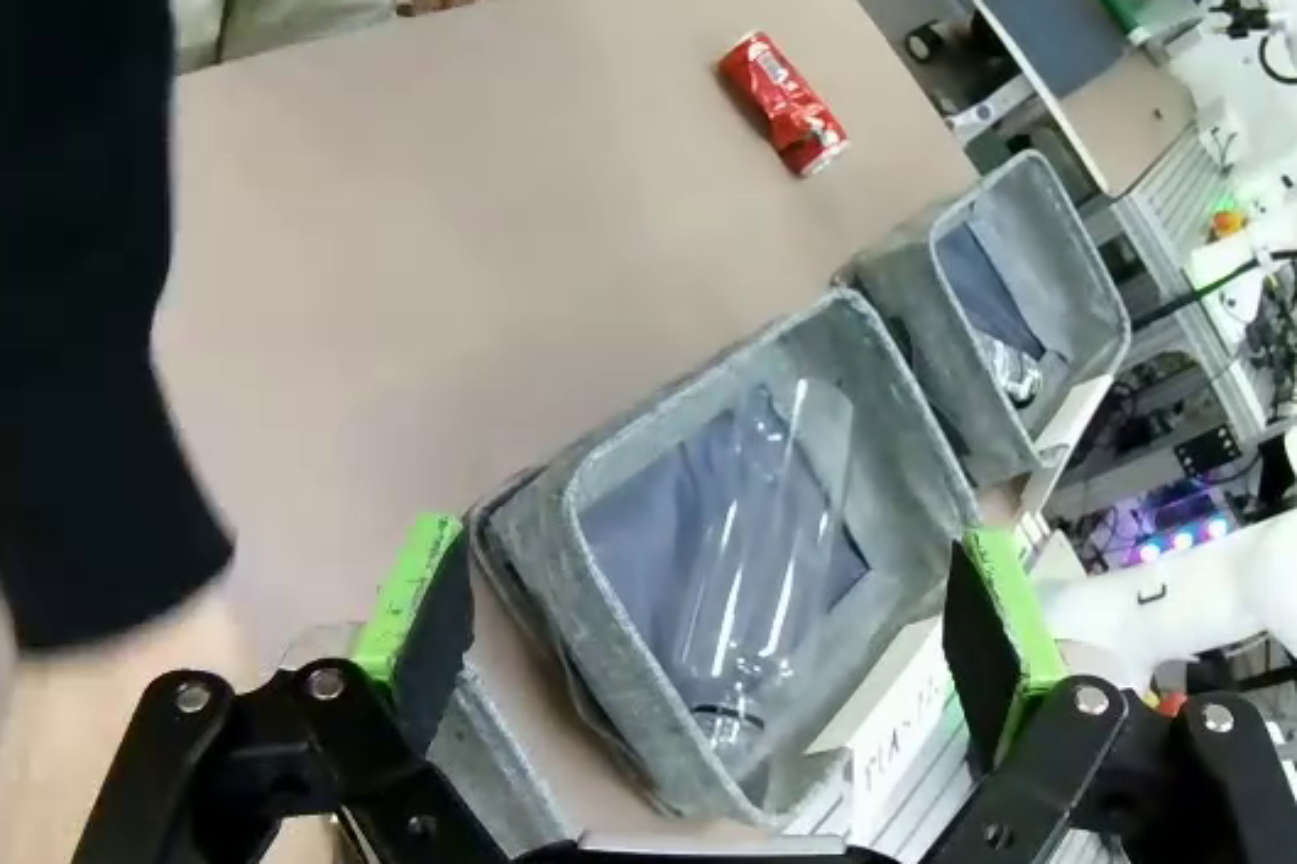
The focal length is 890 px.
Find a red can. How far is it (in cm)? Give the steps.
Position in the image: (806, 133)
Edges: (739, 39), (826, 163)
Size in pixels = sqrt((826 - 739)^2 + (163 - 39)^2) = 151 px
Actual size ≈ 13.0 cm
Distance = focal length * actual size / size in pixels = 890 * 13.0 / 151 = 76.6 cm
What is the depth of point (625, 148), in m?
0.66
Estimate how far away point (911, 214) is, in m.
0.83
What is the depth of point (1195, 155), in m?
1.96
